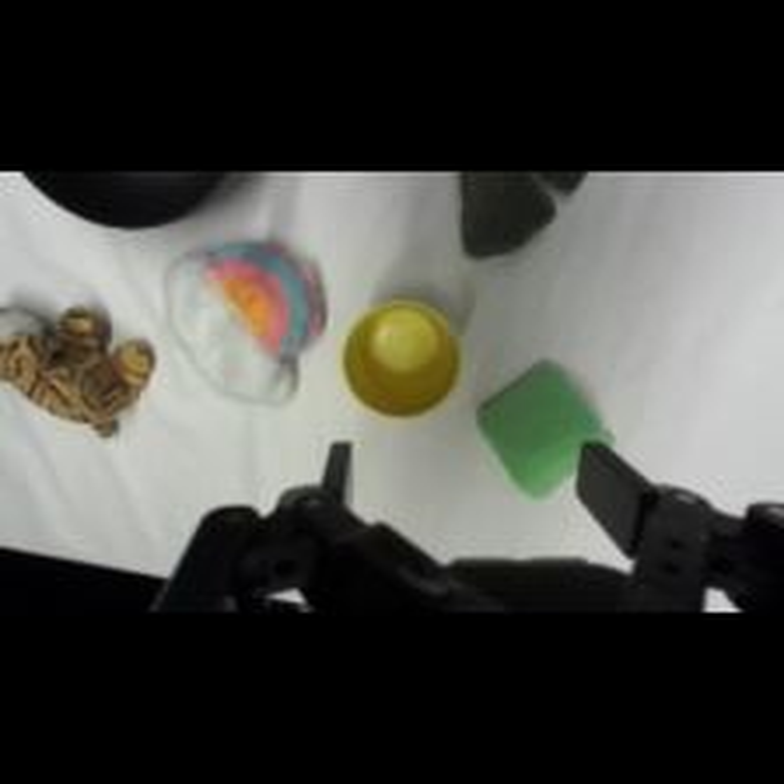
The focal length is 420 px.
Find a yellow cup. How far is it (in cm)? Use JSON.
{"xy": [404, 362], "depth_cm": 34.8}
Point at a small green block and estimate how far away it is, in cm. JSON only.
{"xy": [540, 425], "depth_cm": 33.2}
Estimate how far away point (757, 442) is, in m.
0.360
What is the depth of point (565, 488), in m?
0.383
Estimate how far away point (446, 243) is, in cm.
32.8
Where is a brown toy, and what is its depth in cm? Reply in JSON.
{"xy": [71, 376], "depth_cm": 30.5}
